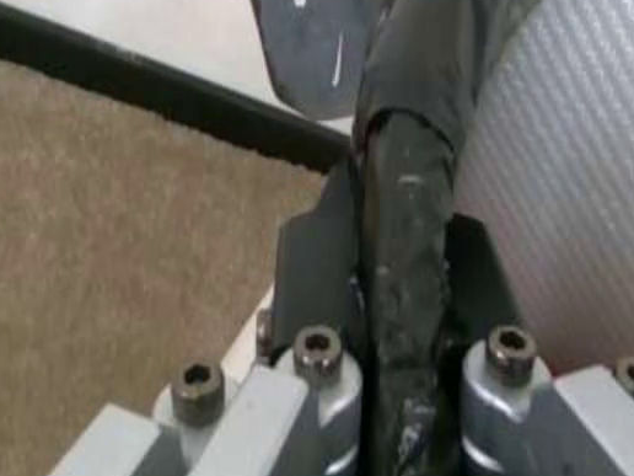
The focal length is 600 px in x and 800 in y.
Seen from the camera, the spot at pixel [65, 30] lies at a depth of 52.6 cm.
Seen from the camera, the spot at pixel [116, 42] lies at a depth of 53.7 cm.
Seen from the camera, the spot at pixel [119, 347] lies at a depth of 50.7 cm.
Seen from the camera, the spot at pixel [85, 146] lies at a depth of 55.2 cm.
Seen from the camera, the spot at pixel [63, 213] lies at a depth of 52.5 cm.
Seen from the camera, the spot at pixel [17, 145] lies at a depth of 52.8 cm.
